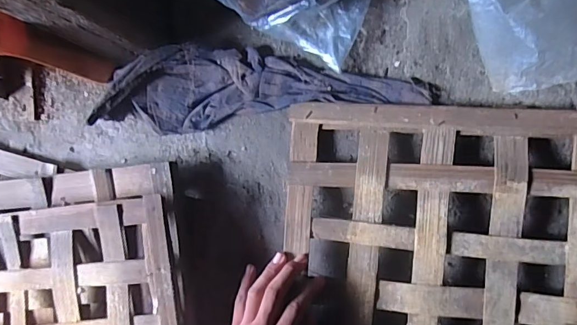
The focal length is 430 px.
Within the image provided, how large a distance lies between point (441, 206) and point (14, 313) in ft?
1.604

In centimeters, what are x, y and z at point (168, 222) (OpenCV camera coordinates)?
(-13.1, 6.6, 47.9)

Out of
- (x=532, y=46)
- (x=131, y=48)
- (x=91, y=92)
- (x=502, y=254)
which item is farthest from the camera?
(x=91, y=92)

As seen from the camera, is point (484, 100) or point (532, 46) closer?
point (532, 46)

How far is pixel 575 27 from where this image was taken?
345 mm

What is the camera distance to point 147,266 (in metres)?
0.470

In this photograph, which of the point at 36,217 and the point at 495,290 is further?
the point at 36,217

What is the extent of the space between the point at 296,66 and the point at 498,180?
23.6cm

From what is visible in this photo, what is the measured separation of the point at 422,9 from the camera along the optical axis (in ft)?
1.438

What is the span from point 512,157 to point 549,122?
4.7 centimetres

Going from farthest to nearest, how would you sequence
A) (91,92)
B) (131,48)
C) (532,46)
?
1. (91,92)
2. (131,48)
3. (532,46)

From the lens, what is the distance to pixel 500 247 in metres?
0.412

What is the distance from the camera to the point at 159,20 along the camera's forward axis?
488mm

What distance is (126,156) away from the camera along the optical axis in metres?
0.536

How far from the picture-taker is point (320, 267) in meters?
0.480

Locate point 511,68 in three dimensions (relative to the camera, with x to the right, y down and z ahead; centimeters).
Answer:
(20.2, -8.5, 38.5)

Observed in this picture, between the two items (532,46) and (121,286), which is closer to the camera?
(532,46)

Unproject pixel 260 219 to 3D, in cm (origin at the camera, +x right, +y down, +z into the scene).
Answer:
(-3.2, 6.7, 50.1)

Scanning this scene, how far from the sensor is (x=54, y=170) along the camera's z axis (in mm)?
547

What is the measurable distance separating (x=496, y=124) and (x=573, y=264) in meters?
0.153

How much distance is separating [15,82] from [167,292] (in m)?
0.331

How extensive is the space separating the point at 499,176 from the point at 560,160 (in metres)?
0.067

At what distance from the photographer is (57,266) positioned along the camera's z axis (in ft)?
1.620
